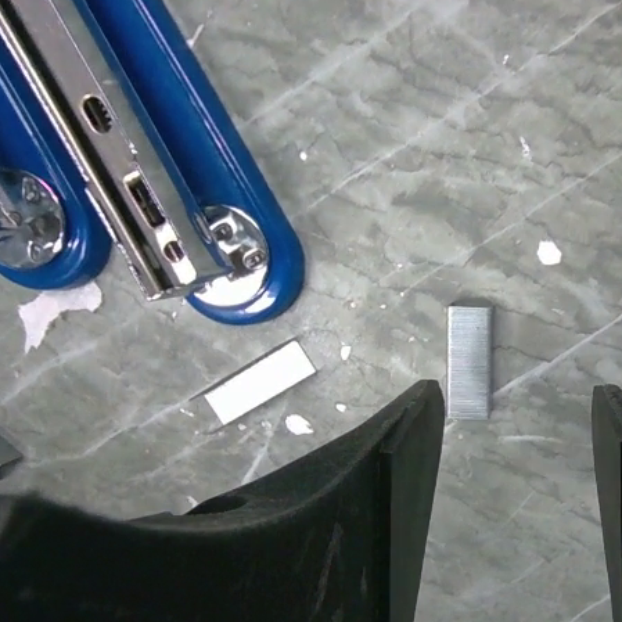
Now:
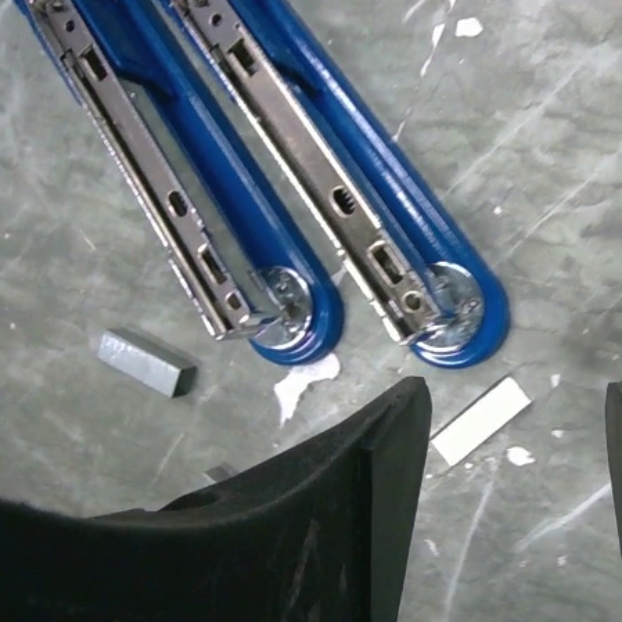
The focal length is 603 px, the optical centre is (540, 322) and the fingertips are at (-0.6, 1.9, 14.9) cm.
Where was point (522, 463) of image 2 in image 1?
[300, 433]
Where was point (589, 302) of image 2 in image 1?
[391, 277]
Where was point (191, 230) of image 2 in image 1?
out of view
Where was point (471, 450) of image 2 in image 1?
[246, 412]
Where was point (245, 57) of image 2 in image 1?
out of view
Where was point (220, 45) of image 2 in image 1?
out of view
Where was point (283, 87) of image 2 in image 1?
out of view
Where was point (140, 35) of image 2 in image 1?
out of view
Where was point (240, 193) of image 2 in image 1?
out of view
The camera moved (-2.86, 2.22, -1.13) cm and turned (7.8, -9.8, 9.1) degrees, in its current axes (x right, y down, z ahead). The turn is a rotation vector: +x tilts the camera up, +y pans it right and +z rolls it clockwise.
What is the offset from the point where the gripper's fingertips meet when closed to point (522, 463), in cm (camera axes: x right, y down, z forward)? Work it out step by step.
Match in image 1: (300, 433)
Lens distortion: small
With the camera's turn undone = (300, 433) rotated by (-7.8, 9.8, -9.1) degrees = (432, 541)
Shift in x = 432 - 522 = -90 px
Pixels from centre = 432 - 540 = -108 px
Depth = (focal length * move right - pixels from centre * move ahead) / shift = (603 * (-2.86) - (-108) * (-1.13)) / (-90) = (-1724.58 - 122.04) / (-90) = -1846.62 / (-90) = 20.5 cm
Right of the camera = (x - centre x) * depth / focal length = (522 - 540) * 20.5 / 603 = -0.6 cm
Down from the camera = (y - centre y) * depth / focal length = (463 - 322) * 20.5 / 603 = 4.8 cm
Offset = (right, down, depth) - fingertips = (-0.6, 4.8, 20.5) - (-0.6, 1.9, 14.9) = (0.0, 2.9, 5.6) cm
If I closed now, would that point be between the fingertips? no
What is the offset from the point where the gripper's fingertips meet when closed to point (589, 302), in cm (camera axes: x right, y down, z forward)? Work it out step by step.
Match in image 1: (391, 277)
Lens distortion: small
With the camera's turn undone = (391, 277) rotated by (-7.8, 9.8, -9.1) degrees = (498, 375)
Shift in x = 498 - 589 = -91 px
Pixels from centre = 498 - 540 = -42 px
Depth = (focal length * move right - pixels from centre * move ahead) / shift = (603 * (-2.86) - (-42) * (-1.13)) / (-91) = (-1724.58 - 47.46) / (-91) = -1772.04 / (-91) = 19.5 cm
Right of the camera = (x - centre x) * depth / focal length = (589 - 540) * 19.5 / 603 = 1.6 cm
Down from the camera = (y - centre y) * depth / focal length = (302 - 322) * 19.5 / 603 = -0.6 cm
Offset = (right, down, depth) - fingertips = (1.6, -0.6, 19.5) - (-0.6, 1.9, 14.9) = (2.2, -2.5, 4.6) cm
If I closed now, would that point be between the fingertips? no
